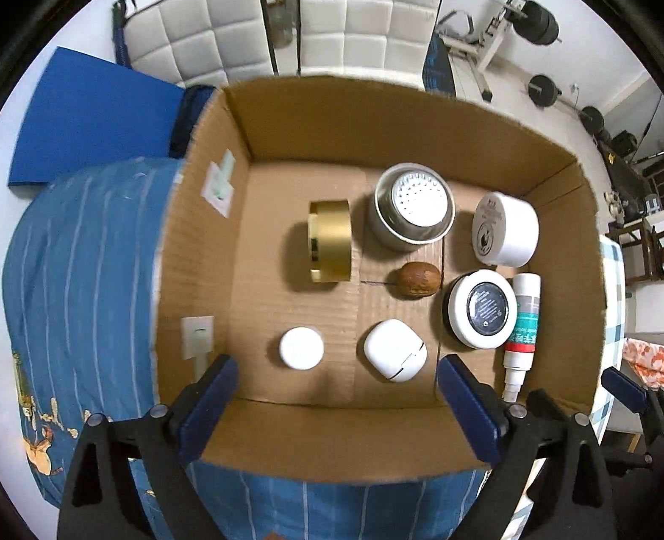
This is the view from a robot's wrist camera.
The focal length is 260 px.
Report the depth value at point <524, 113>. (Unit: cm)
around 115 cm

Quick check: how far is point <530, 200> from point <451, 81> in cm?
around 116 cm

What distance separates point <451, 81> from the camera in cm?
around 94 cm

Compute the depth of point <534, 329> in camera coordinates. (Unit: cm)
around 19 cm

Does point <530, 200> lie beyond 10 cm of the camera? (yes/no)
yes

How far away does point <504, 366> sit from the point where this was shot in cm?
around 20 cm

